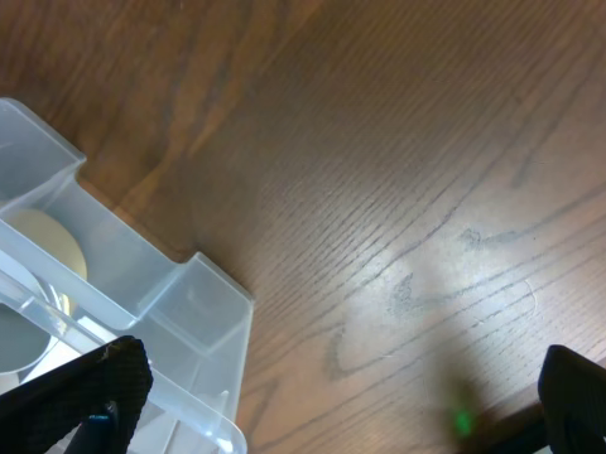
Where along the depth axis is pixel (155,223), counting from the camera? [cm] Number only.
32
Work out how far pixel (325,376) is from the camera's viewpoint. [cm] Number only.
37
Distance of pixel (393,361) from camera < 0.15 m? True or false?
false
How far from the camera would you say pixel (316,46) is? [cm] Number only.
25
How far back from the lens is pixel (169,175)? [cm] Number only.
30
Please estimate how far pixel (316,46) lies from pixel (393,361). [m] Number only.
0.26
